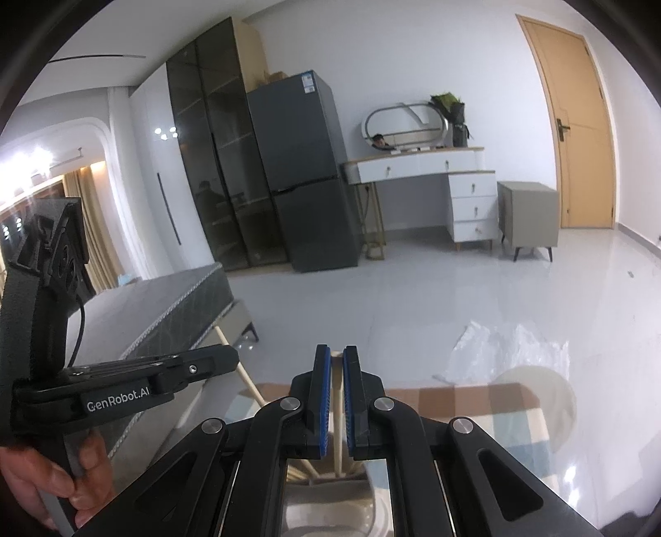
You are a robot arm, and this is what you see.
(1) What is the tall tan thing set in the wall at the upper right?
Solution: A closed door
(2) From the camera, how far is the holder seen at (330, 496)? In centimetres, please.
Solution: approx. 18.4 cm
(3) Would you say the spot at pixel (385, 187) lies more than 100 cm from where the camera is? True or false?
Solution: true
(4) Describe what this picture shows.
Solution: Black grippers hold thin wooden sticks above a container on a checked cloth, in a bright room with a bed, a fridge and a white dressing table.
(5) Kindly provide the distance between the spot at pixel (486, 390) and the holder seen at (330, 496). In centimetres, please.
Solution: approx. 31.7 cm
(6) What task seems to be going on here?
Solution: Putting thin wooden sticks into, or taking them out of, a container
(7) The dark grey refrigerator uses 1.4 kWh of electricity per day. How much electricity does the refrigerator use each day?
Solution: 1.4 kWh
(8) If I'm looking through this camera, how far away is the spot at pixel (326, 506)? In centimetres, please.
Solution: approx. 19.4 cm
